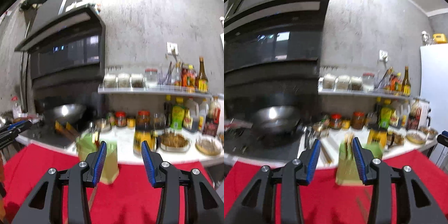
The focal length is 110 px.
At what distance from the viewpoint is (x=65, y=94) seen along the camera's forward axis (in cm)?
90.0

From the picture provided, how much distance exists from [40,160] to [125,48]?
889mm

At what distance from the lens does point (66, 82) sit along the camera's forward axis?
845mm

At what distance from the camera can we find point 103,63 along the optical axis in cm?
73.4

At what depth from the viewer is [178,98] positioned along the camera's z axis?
2.090ft

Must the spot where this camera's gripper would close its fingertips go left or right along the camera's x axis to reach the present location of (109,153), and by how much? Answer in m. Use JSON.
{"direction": "left", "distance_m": 0.025}

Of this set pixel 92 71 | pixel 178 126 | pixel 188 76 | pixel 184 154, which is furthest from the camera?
pixel 92 71

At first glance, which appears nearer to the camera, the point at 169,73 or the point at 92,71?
the point at 169,73

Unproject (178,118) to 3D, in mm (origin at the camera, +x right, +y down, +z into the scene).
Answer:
(471, 45, 649)

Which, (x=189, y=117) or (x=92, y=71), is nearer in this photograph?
(x=189, y=117)

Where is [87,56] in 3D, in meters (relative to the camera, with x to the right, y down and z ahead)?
(-0.193, -0.420, 0.716)

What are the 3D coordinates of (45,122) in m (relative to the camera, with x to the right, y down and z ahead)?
(-0.437, 0.062, 0.596)

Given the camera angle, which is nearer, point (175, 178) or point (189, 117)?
point (175, 178)

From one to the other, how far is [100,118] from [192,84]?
75.3 centimetres

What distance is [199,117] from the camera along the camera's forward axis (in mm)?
565

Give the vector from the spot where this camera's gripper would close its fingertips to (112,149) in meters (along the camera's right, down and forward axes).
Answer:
(-0.016, 0.070, 0.185)

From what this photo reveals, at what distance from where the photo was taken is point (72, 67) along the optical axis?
2.550 feet

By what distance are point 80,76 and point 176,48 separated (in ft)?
2.570

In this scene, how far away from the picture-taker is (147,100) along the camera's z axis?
74.7cm

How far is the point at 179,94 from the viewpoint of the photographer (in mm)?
554

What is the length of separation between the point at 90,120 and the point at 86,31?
756 mm

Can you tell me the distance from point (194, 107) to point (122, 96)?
541 millimetres

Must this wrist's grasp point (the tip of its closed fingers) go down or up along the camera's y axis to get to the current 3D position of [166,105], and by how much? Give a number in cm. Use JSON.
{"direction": "up", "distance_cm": 9.3}

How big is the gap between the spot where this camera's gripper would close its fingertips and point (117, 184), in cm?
27.4

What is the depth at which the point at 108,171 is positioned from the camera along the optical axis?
1.004 feet

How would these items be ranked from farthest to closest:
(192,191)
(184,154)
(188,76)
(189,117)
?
(189,117), (188,76), (184,154), (192,191)

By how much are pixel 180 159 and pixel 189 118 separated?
14.36 inches
